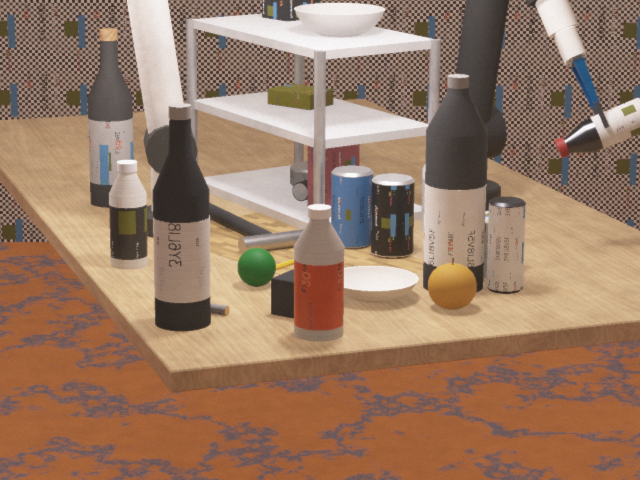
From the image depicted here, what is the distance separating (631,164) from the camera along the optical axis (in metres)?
5.706

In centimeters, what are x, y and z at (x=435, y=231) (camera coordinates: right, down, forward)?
(16.5, -1.2, 256.0)

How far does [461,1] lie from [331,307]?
3339mm

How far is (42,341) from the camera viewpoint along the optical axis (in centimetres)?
474.9

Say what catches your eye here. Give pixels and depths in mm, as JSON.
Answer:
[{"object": "ball", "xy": [256, 267], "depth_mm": 2575}, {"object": "bottle", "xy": [319, 279], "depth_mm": 2340}]

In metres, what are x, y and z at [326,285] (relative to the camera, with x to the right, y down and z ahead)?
(0.009, 0.060, 2.344)

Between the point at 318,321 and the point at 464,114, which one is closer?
the point at 318,321

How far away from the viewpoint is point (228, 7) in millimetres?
5551

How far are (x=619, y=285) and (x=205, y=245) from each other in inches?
25.22

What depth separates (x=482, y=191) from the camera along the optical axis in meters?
2.553

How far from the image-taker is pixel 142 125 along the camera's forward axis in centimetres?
376.2

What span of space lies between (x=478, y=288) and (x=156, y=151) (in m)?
0.585

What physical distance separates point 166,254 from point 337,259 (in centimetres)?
23.0

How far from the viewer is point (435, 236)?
256.2cm

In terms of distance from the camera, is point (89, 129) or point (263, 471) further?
point (263, 471)

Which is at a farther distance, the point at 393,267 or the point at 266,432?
the point at 266,432

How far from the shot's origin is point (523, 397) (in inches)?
171.30

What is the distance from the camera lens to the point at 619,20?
18.328 ft
